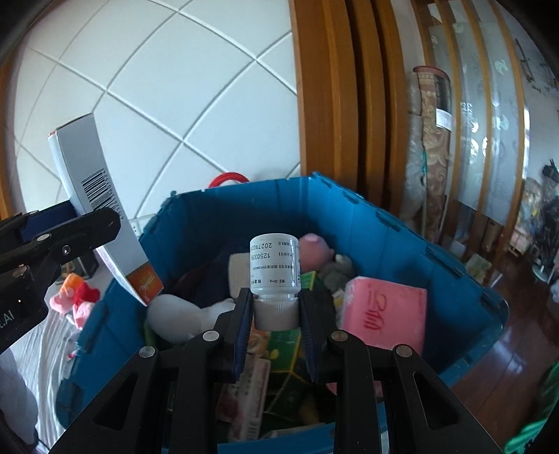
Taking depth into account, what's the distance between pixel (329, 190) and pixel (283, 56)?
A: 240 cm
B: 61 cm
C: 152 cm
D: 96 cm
B: 61 cm
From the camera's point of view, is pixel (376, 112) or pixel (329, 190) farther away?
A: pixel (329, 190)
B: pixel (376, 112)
B: pixel (376, 112)
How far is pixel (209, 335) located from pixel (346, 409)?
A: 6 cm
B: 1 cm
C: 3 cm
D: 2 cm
A: 6 cm
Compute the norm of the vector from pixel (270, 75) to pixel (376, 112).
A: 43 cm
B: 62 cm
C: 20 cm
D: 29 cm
A: 43 cm
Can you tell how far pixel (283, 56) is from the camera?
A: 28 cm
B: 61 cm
B: 61 cm
